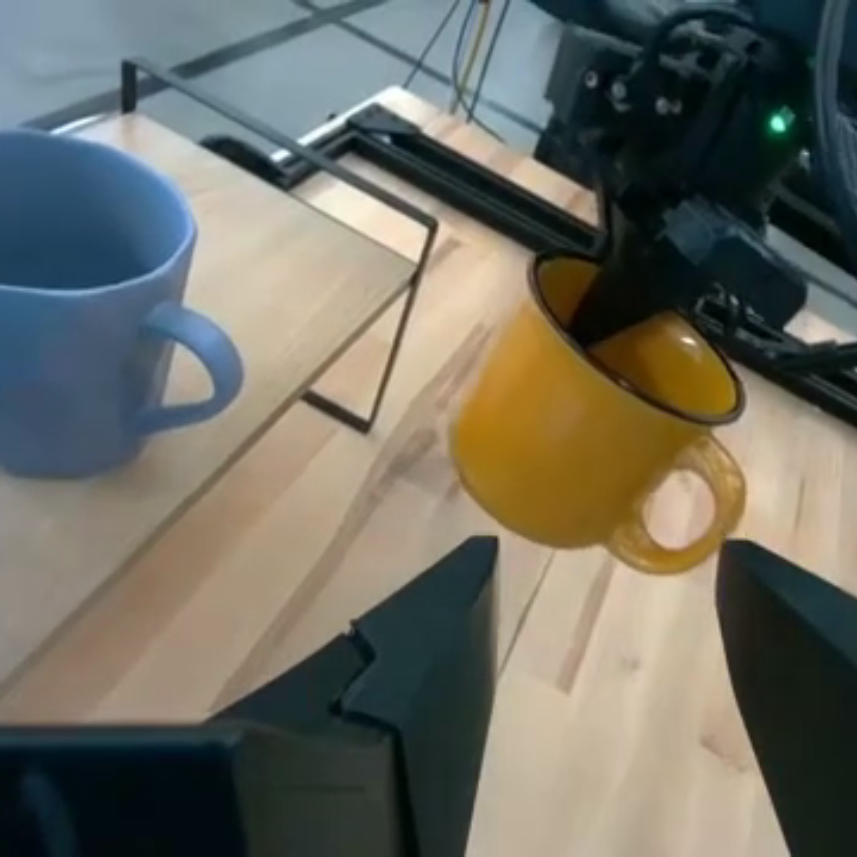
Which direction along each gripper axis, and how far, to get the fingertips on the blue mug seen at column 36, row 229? left 18.9 centimetres; up 3.2 centimetres; forward 18.1 centimetres
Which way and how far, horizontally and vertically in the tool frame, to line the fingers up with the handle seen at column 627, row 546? right 2.9 centimetres; down 11.7 centimetres
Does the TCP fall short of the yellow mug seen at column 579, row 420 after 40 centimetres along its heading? no
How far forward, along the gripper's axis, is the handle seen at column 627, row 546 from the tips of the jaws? 22.6 centimetres
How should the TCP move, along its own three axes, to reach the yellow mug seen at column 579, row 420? right 0.4 centimetres; down 4.6 centimetres; forward 20.3 centimetres
